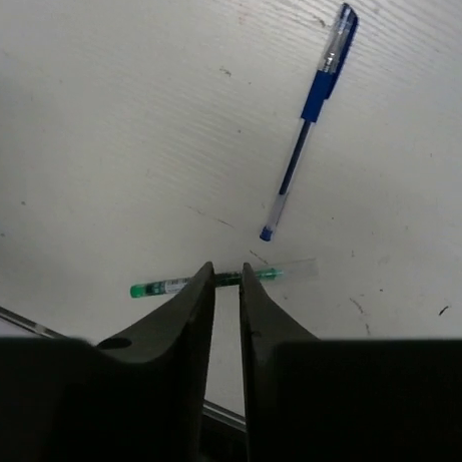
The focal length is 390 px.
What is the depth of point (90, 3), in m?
0.234
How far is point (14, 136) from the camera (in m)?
0.270
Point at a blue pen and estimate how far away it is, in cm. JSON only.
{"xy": [342, 33], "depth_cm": 21.9}
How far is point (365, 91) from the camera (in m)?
0.233
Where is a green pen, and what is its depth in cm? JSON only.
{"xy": [302, 269], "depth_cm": 28.0}
